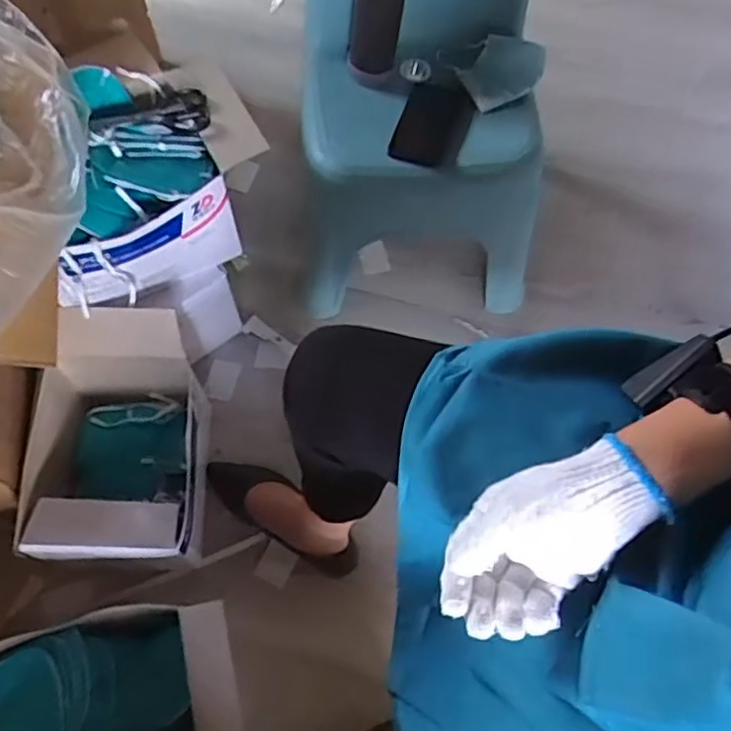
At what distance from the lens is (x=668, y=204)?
1456 mm

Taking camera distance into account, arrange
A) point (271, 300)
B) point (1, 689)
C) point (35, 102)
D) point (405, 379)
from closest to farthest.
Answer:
point (405, 379)
point (35, 102)
point (1, 689)
point (271, 300)

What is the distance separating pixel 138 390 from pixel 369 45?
0.627 meters

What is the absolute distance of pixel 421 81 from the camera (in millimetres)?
1022

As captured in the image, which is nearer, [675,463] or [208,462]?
[675,463]

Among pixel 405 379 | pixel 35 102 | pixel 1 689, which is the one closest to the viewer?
pixel 405 379

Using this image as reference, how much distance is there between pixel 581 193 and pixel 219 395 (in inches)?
33.87

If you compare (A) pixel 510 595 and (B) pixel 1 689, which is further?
(B) pixel 1 689

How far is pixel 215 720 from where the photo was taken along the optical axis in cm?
69.4

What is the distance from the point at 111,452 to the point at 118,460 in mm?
18

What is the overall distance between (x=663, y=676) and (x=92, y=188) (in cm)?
76.3

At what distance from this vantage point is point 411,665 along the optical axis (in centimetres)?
56.0

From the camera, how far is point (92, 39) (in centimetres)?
104.5

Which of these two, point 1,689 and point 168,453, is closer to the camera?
point 1,689

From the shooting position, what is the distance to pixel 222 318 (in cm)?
107.8

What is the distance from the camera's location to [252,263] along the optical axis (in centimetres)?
118.6

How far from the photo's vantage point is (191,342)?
1.070 meters

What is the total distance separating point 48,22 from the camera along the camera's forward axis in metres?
1.033

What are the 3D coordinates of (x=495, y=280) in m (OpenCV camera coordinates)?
(0.227, -0.149, 1.134)

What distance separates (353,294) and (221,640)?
645 mm

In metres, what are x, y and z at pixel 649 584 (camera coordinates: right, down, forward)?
(0.193, 0.149, 0.438)

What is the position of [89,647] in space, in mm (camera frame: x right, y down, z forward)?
(-338, 345, 785)

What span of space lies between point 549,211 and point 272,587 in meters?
0.924
